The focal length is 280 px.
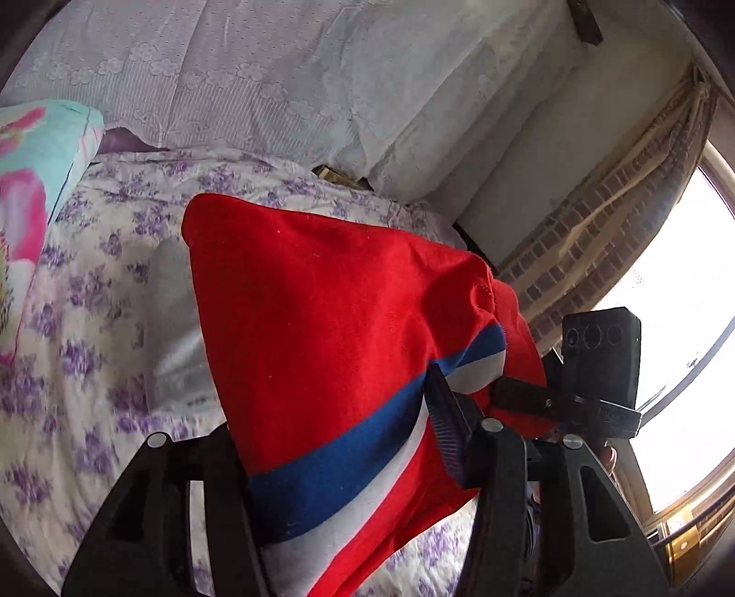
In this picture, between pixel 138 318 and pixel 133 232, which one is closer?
pixel 138 318

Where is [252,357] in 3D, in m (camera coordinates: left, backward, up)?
(0.033, -0.077, -0.017)

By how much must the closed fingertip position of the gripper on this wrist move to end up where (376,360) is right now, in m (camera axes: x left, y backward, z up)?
(-0.004, 0.031, 0.014)

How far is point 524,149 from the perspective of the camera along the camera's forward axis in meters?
0.74

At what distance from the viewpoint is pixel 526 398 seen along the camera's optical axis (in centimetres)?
14.3

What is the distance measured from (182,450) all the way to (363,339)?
0.07 meters

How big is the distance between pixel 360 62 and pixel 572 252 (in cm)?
67.9

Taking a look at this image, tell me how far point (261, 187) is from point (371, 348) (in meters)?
0.47

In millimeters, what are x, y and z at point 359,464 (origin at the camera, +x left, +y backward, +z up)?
(2, -80, -52)

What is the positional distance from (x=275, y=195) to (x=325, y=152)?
0.14 meters

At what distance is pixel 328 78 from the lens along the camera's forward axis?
1.291 feet

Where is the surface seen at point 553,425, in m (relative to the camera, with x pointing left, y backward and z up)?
(-0.121, -0.139, -0.080)

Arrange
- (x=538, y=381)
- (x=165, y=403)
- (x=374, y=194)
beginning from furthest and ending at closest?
(x=374, y=194)
(x=165, y=403)
(x=538, y=381)

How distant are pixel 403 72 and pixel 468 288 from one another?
0.53 meters

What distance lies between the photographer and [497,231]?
857mm

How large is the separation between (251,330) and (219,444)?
0.04m

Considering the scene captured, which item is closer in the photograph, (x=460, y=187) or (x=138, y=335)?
(x=138, y=335)

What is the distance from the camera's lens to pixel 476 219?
0.89 metres

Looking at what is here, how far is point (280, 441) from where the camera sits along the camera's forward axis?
70 millimetres

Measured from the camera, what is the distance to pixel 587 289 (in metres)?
0.63

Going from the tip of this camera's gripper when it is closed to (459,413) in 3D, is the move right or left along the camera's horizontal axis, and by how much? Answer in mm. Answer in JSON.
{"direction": "right", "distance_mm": 31}

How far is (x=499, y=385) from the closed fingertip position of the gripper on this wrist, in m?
0.08

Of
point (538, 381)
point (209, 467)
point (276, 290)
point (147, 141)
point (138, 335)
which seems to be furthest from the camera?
point (147, 141)

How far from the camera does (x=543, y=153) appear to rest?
695 mm

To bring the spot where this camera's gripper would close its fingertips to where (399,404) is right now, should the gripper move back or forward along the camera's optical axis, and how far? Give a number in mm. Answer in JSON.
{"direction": "back", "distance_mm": 28}

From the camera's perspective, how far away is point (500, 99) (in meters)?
0.58

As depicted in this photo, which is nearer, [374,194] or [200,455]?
[200,455]
